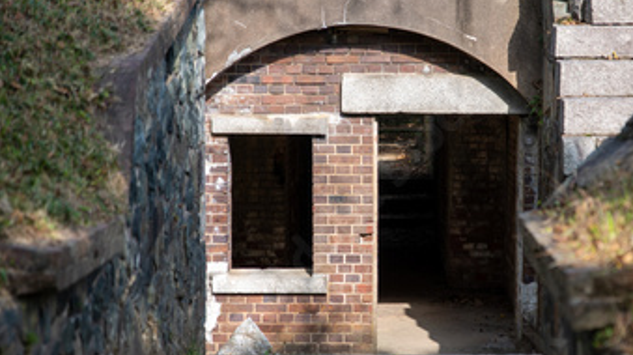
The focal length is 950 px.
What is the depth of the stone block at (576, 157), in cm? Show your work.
Edges: (569, 136), (569, 175)
True span ≈ 30.2 cm
Apparent span = 175 - 136 = 39 px
Depth = focal length × true span / apparent span = 950 × 30.2 / 39 = 735.6 cm
